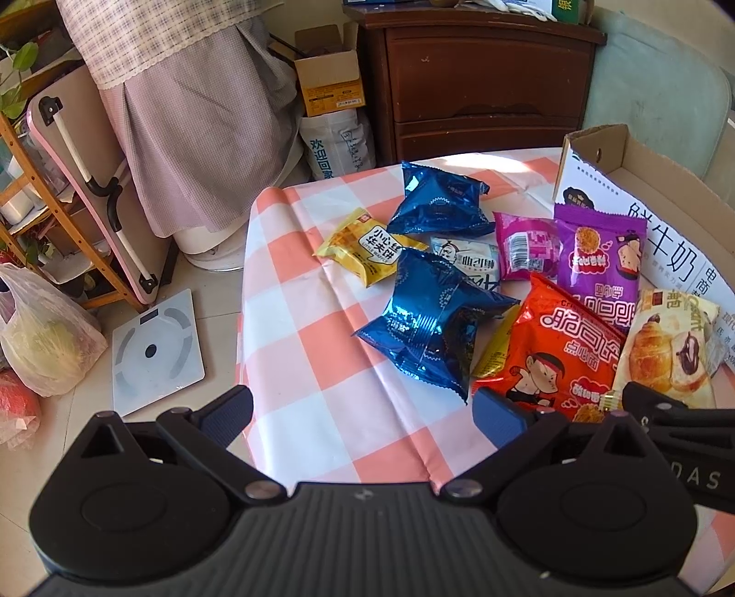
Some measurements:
depth from camera for point [630, 176] 13.5in
Using depth, how far is point [641, 227] from point [249, 442]? 14.4in
If I'm looking through this camera, how far away is point [249, 442]? 9.7in
From where the camera stands, is point [487, 78] or point [472, 358] closer? point [472, 358]
depth from camera for point [326, 402] 9.3in
Tell me the distance between the camera and point [368, 205]. 13.9in
If you stretched a string from point [487, 78] straight to point [630, 176], how long would it be? 12.5in
